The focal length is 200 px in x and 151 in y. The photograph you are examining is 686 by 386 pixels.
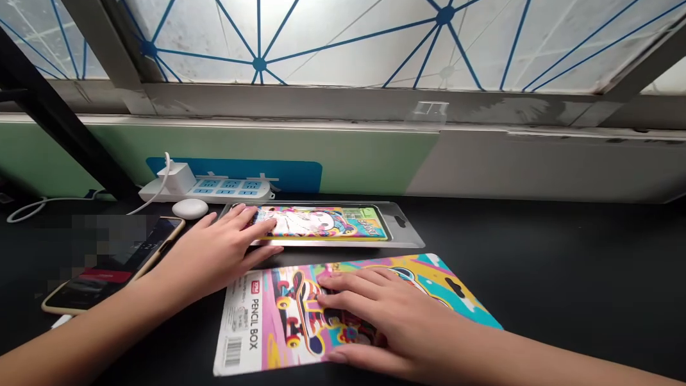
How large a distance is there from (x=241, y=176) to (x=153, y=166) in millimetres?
173

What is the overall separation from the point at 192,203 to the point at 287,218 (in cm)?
17.2

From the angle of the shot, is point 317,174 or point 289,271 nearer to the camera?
point 289,271

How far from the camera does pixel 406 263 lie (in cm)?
30.4

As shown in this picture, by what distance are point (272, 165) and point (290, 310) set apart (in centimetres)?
31.5

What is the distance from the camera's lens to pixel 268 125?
0.347m

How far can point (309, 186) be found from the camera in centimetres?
43.3

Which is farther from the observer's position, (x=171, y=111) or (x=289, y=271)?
(x=171, y=111)

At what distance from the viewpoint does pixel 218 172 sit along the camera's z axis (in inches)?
14.47

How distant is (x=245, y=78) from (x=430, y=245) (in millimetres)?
547

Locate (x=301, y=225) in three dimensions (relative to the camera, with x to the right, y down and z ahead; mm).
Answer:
(-60, 63, 288)

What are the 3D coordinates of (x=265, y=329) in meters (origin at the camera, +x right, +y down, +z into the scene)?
(-0.078, 0.184, 0.194)

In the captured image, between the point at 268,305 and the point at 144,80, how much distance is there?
0.489 metres

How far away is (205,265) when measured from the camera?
0.173 meters

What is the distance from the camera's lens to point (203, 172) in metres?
0.361

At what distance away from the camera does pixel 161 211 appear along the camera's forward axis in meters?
0.329

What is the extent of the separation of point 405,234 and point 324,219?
0.115 meters

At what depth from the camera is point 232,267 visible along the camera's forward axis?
18.9 cm

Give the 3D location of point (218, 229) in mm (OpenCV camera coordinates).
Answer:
(-149, 58, 218)

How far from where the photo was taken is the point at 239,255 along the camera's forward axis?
20.1cm
